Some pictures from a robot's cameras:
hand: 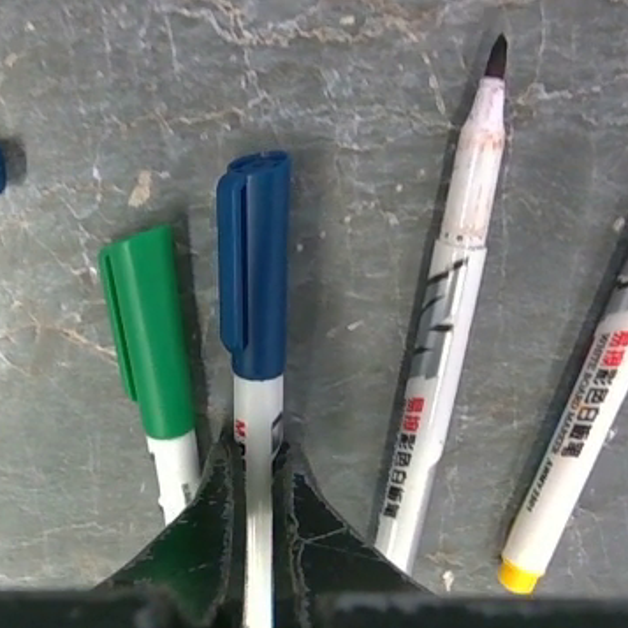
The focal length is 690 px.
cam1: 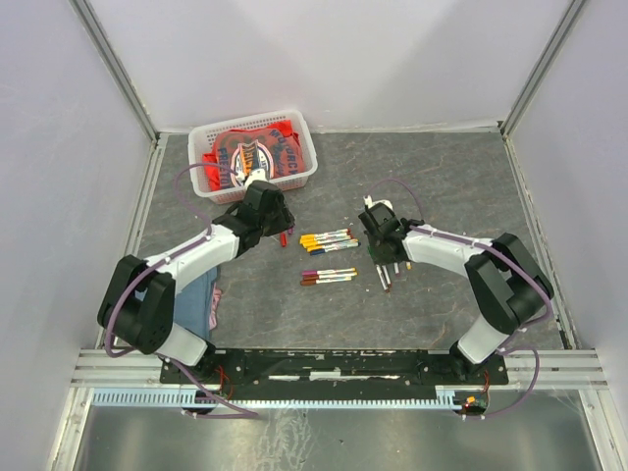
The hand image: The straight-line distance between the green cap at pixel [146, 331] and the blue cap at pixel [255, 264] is one inch.
